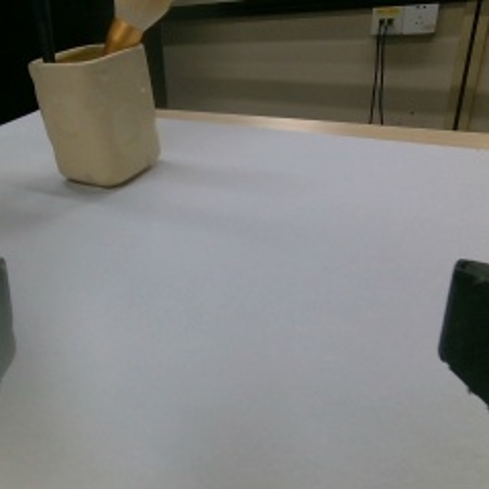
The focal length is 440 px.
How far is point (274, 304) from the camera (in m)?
0.237
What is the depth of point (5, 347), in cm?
8.4
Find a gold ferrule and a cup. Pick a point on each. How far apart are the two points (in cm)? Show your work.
Gold ferrule: at (123, 35), depth ≈ 36.8 cm
Cup: at (94, 86), depth ≈ 34.5 cm
Gap across the image ≈ 5.4 cm
Depth gap = 36.8 - 34.5 = 2.3 cm
Straight-line distance = √(gap across the image² + depth gap²) = √(5.4² + 2.3²) = 5.9 cm
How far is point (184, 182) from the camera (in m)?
0.388
